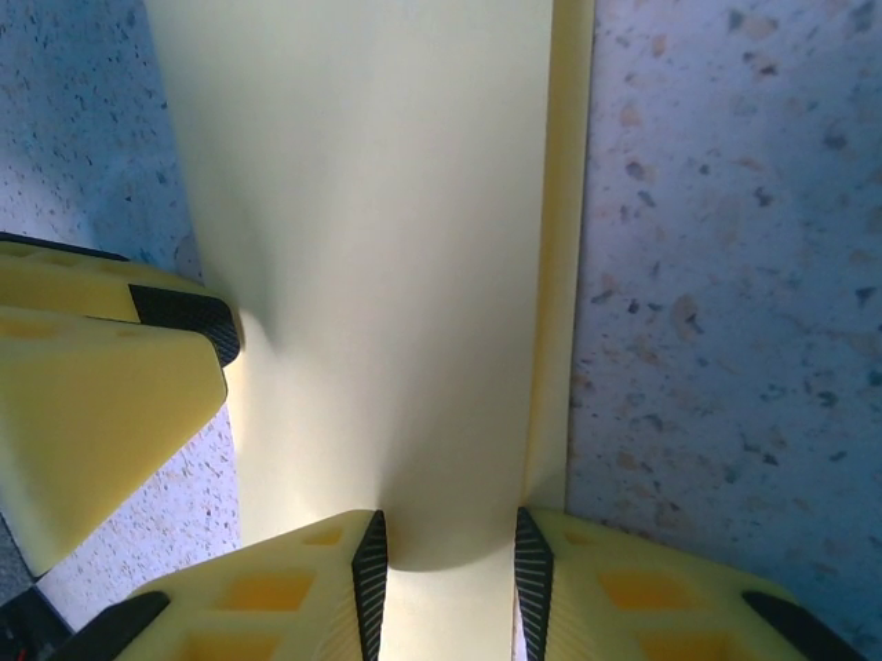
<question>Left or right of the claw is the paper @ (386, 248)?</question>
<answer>Left.</answer>
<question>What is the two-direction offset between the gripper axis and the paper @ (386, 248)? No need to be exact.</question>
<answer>Left 1 cm, up 4 cm.</answer>
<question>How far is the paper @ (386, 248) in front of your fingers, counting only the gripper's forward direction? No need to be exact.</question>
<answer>2 cm.</answer>
